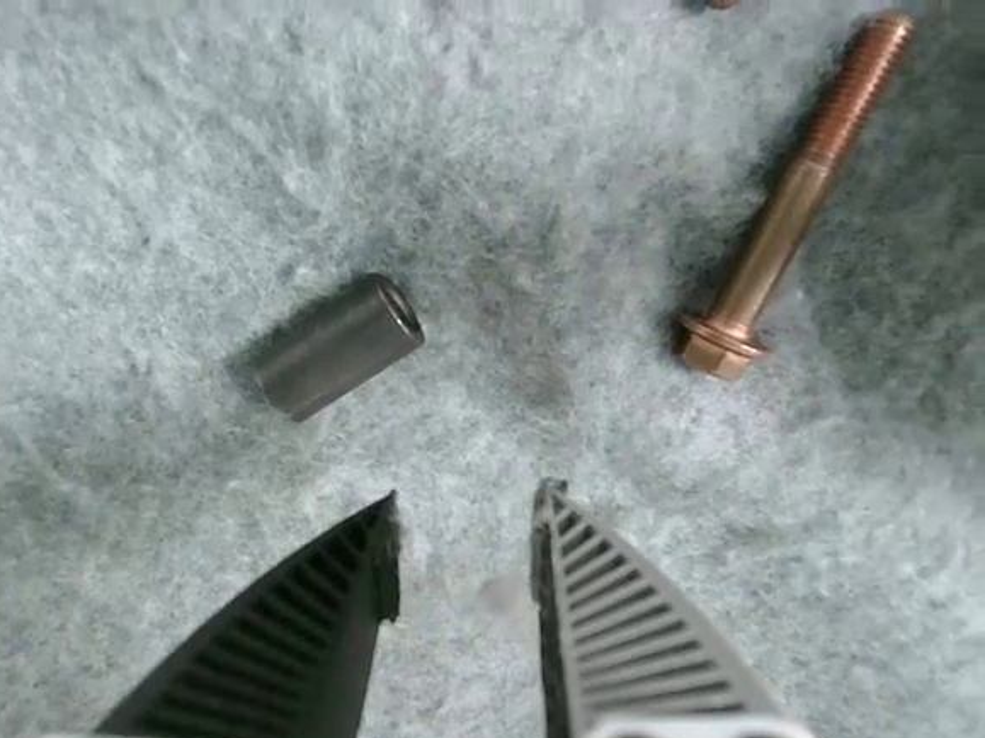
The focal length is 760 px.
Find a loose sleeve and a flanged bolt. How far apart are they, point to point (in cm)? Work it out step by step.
Loose sleeve: at (341, 346), depth ~ 16.5 cm
Flanged bolt: at (790, 211), depth ~ 15.5 cm
Difference across the image ~ 9.5 cm
Depth difference = 16.5 - 15.5 = 1.0 cm
Straight-line distance = sqrt(difference across the image**2 + depth difference**2) = sqrt(9.5**2 + 1.0**2) = 9.6 cm
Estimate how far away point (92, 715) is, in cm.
23.5
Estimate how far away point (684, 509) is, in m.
0.201
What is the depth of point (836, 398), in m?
0.186
